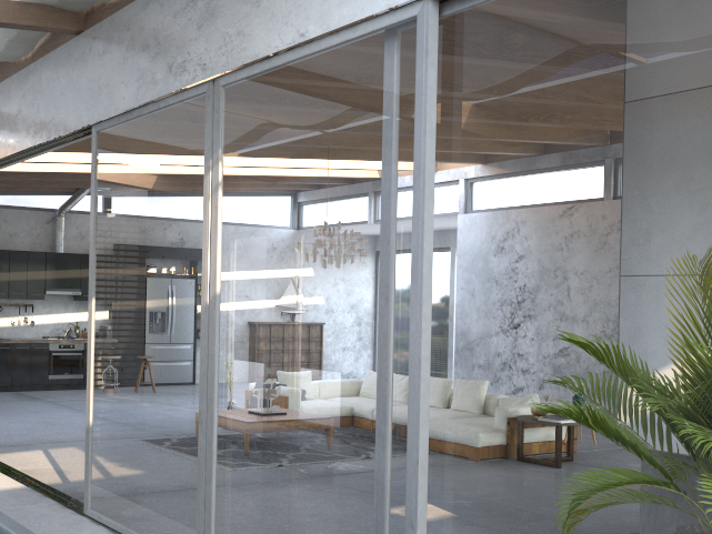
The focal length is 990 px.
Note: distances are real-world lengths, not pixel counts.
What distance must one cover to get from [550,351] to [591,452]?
15.0 inches

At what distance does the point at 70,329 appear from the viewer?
16.5 metres

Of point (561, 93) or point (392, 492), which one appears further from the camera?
point (392, 492)

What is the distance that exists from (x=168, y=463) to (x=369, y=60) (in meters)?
2.77

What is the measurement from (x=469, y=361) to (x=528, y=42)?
1.20 m

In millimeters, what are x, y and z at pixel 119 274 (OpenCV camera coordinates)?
(-1553, 52, 6440)

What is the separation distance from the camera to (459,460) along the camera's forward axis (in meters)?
3.80

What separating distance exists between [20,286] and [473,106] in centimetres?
1366

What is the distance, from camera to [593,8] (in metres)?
3.37

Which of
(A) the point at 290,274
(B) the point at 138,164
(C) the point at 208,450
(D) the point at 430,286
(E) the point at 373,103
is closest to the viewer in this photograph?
(D) the point at 430,286

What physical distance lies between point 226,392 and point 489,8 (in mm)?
2469

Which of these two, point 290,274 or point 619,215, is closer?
point 619,215

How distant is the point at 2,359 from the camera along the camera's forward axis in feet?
51.3

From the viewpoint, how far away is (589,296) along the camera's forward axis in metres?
3.32

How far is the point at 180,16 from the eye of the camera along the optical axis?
228 inches

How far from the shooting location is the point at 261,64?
16.4ft

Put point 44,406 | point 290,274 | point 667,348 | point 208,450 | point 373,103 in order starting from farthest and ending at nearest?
point 44,406 > point 208,450 > point 290,274 > point 373,103 > point 667,348

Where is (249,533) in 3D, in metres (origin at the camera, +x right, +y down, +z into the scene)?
(-0.54, 1.35, 4.93)

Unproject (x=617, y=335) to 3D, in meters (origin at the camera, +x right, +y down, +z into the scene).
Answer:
(0.85, 0.22, 3.21)

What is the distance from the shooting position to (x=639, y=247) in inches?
124

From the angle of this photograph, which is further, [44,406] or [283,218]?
[44,406]

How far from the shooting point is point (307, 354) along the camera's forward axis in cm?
456

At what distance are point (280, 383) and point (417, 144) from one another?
1449 mm
